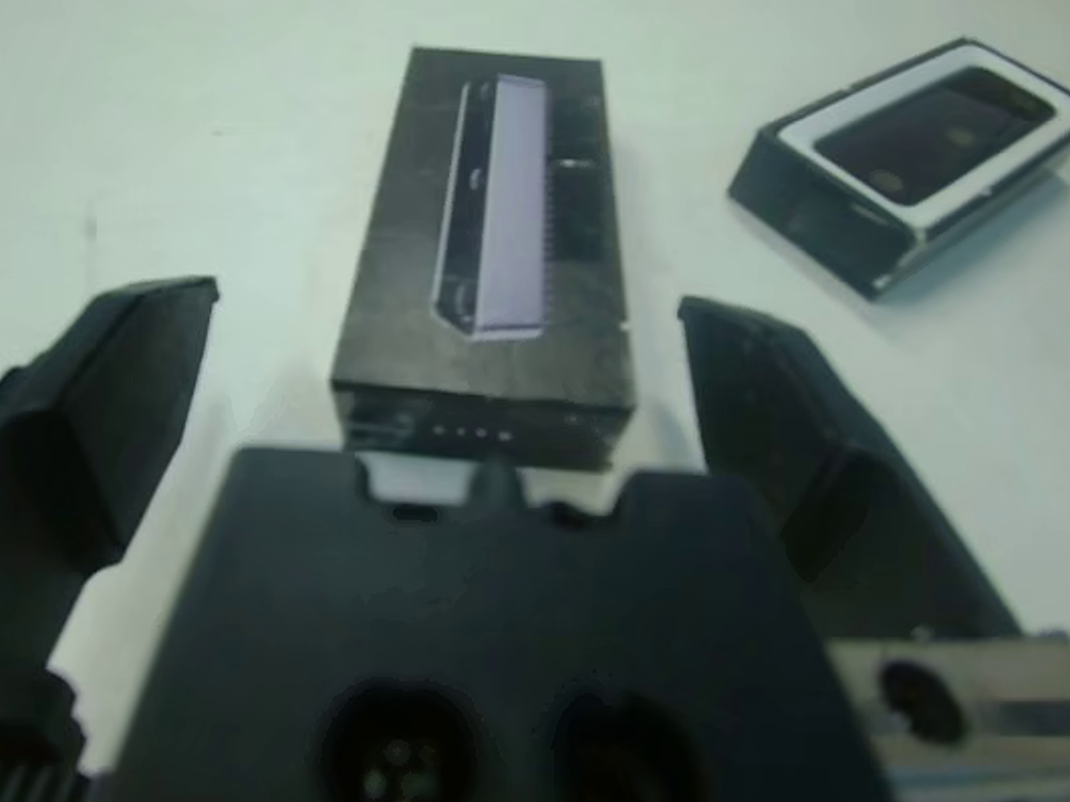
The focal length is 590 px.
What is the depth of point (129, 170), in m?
0.171
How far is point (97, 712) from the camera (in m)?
0.092
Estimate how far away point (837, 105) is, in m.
0.161
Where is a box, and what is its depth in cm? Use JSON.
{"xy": [480, 347], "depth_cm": 10.4}
